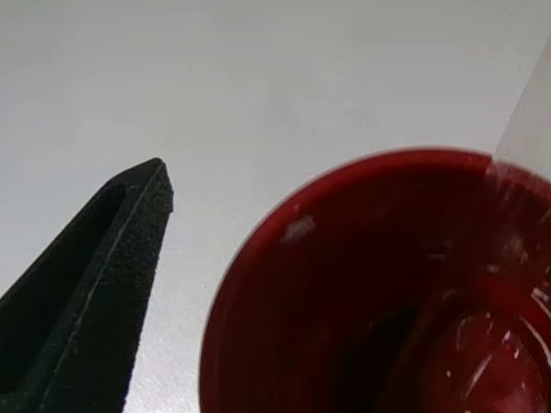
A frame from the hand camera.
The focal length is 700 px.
The camera sees the spot at pixel (258,364) at a depth of 5.7 in.
Depth comparison of the spot at pixel (257,320) and the spot at pixel (151,347): the farther is the spot at pixel (151,347).
The 3D distance between the spot at pixel (151,347) and the spot at pixel (257,320) comes to 3.8 in.
In this image, the depth of the spot at pixel (97,411) is roughly 3.7 in.
Measured from the camera, the spot at pixel (376,221) is 5.9 in away.
The estimated depth of the spot at pixel (138,142) from the camera is 10.2 in.
